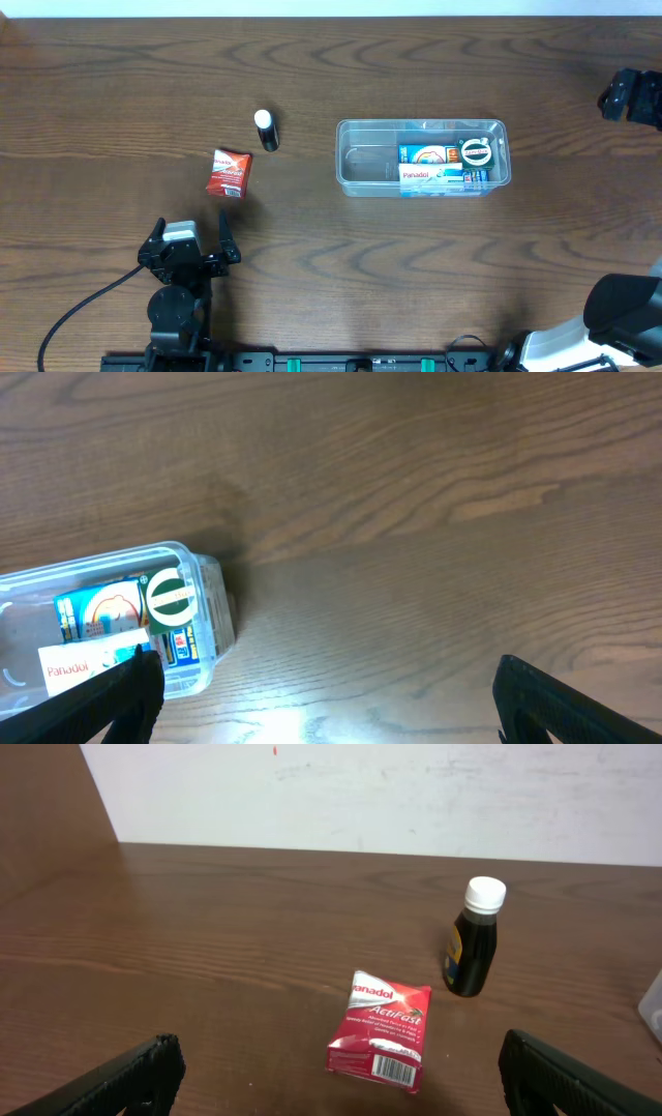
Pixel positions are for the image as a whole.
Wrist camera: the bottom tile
the spot at pixel (336, 1058) camera depth:
25.4 cm.
the white wall at (361, 795) camera range:
54.3 cm.
3D distance between the white wall at (361, 795) and the red packet at (379, 1030):
41.5 cm.
the spot at pixel (476, 1008) distance from viewpoint:
31.3 cm.
greater camera distance (the spot at pixel (279, 1019), the red packet at (379, 1030)):
The spot at pixel (279, 1019).
less depth (the spot at pixel (285, 818) vs the spot at pixel (316, 979)):
The spot at pixel (316, 979).
the spot at pixel (580, 877) depth (from camera):
51.6 cm.
